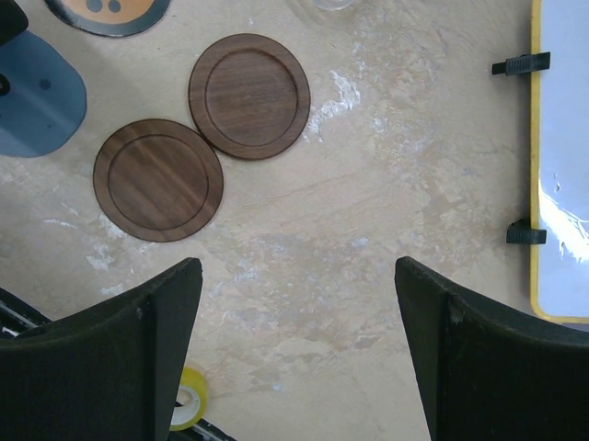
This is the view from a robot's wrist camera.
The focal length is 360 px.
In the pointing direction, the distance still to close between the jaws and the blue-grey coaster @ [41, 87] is 14.0 cm.
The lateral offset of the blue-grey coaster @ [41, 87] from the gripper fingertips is 17.1 cm left.
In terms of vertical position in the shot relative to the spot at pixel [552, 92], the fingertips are further down.
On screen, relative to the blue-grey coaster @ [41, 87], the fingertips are lower.
